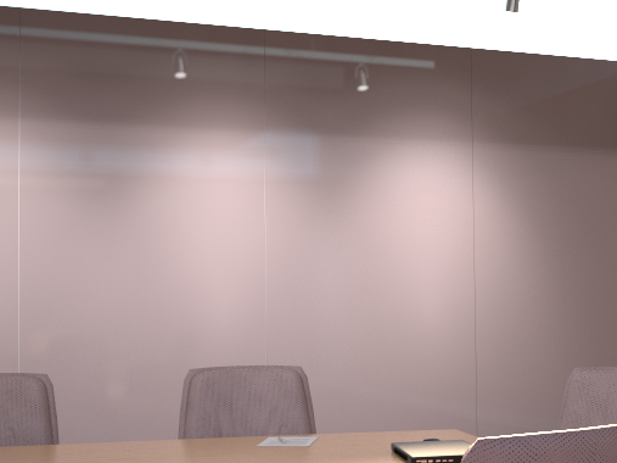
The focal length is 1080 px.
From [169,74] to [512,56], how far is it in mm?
2557

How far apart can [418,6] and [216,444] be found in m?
5.26

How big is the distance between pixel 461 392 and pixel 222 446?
4.42m

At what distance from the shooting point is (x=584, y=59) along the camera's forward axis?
811 cm

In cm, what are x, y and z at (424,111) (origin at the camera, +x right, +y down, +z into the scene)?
(82, -85, 766)

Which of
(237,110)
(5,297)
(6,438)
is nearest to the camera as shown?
(6,438)

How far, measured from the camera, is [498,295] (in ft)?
25.4

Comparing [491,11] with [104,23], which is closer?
[104,23]

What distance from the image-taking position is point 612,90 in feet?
26.8

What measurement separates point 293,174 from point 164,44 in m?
1.19

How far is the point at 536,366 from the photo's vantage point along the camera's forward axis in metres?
7.81

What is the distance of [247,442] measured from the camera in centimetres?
350

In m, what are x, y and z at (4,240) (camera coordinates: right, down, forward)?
(-1.84, 0.06, 6.71)

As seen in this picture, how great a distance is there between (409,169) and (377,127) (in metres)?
0.37

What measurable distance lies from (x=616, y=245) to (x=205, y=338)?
325cm

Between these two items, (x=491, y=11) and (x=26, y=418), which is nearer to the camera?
(x=26, y=418)

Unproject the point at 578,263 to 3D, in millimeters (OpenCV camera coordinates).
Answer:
(2030, 242, 7984)

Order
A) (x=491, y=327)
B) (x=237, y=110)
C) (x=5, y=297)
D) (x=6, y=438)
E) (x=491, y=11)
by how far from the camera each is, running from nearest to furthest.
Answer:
1. (x=6, y=438)
2. (x=5, y=297)
3. (x=237, y=110)
4. (x=491, y=327)
5. (x=491, y=11)

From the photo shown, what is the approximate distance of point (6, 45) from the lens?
6.79 meters

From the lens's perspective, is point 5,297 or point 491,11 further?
point 491,11

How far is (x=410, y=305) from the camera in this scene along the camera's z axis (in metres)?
7.53

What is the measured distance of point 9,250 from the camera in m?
6.71

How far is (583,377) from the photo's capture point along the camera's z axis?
3.84 m
